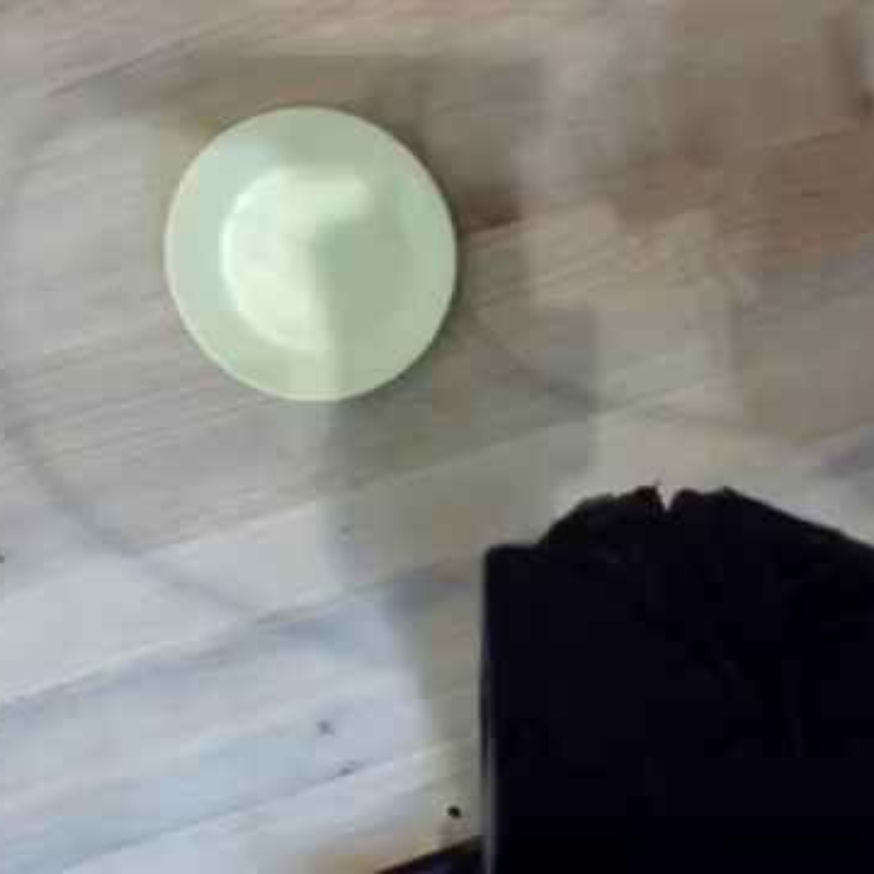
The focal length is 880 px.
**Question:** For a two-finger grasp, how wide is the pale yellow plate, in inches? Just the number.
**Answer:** 5

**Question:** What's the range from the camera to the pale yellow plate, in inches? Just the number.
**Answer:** 14

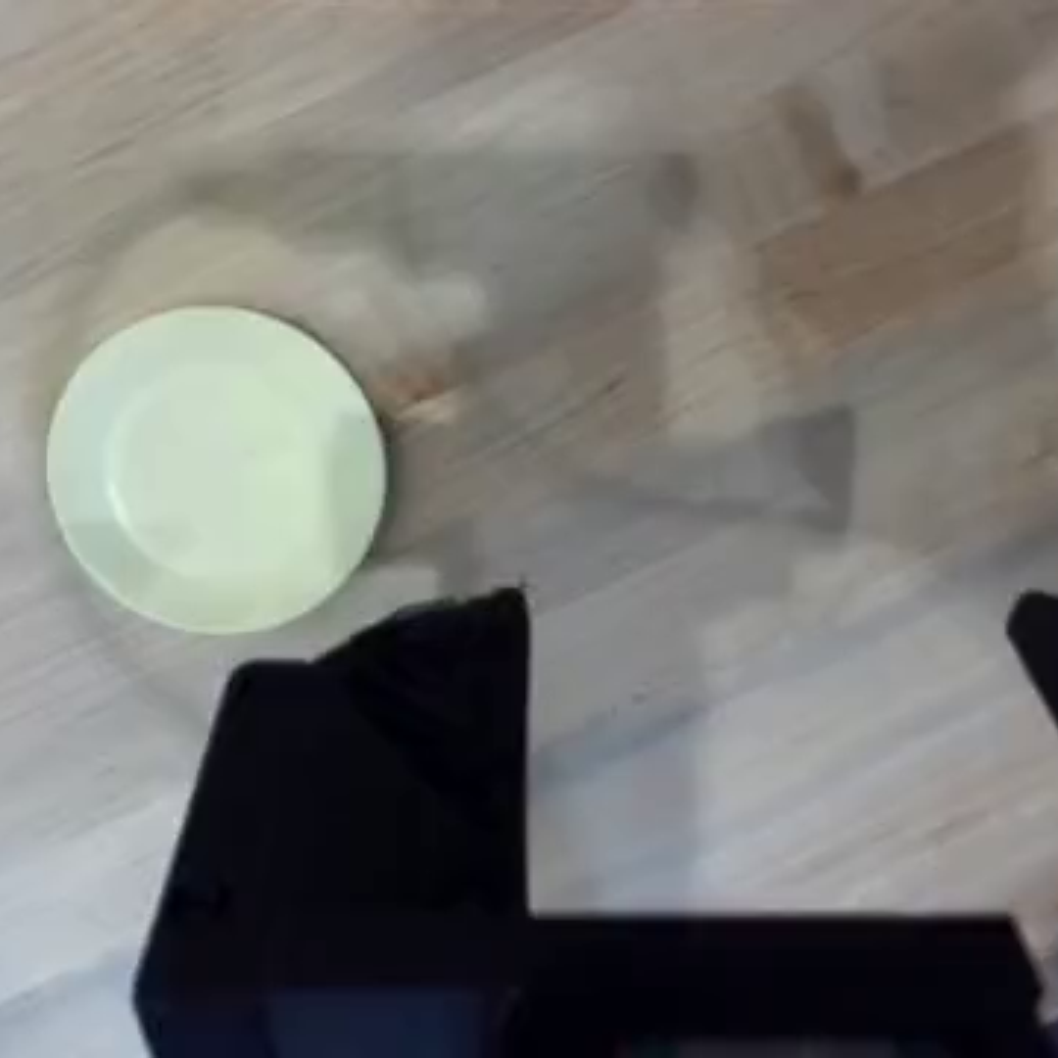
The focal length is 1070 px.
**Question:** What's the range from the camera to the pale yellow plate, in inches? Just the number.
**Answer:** 15

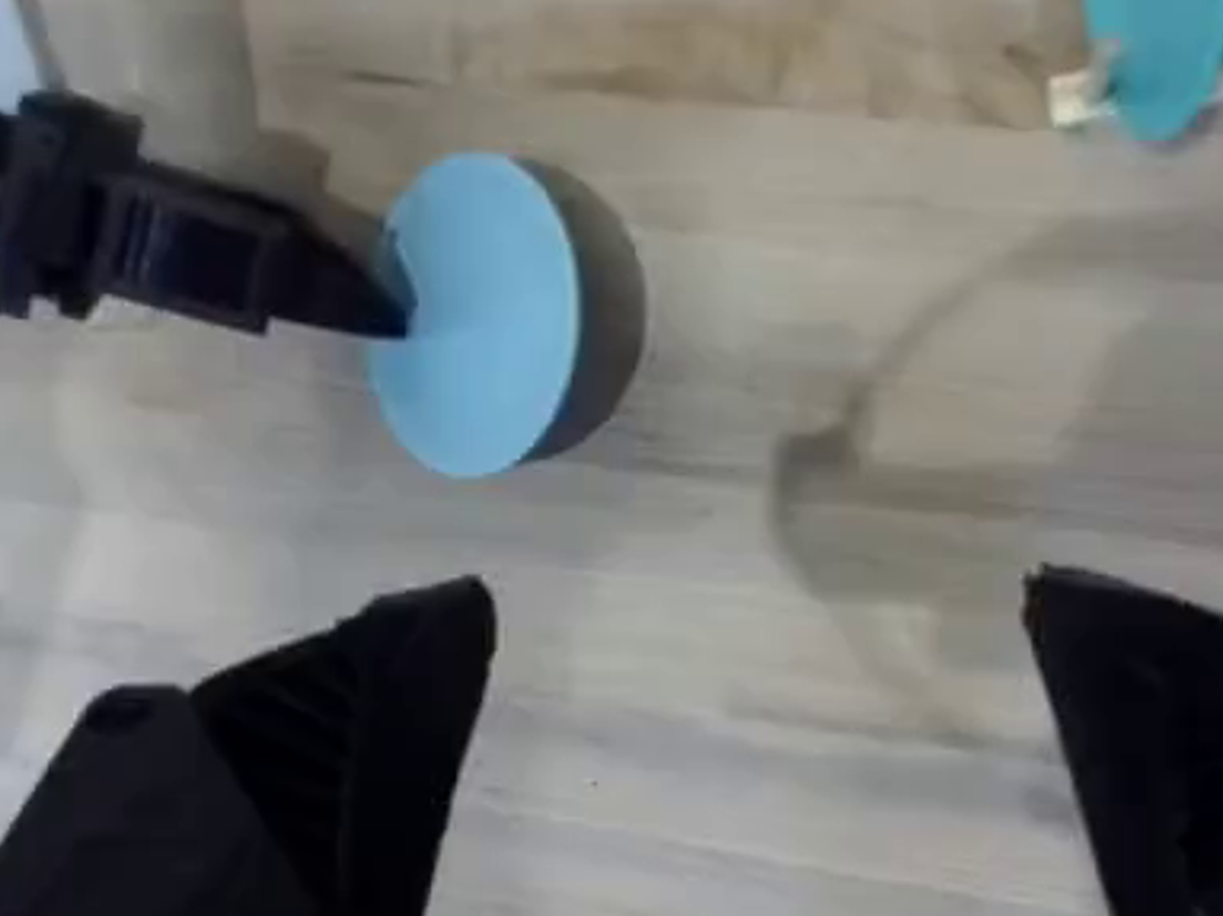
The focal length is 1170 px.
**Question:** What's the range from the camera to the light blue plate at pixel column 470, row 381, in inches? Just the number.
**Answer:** 16

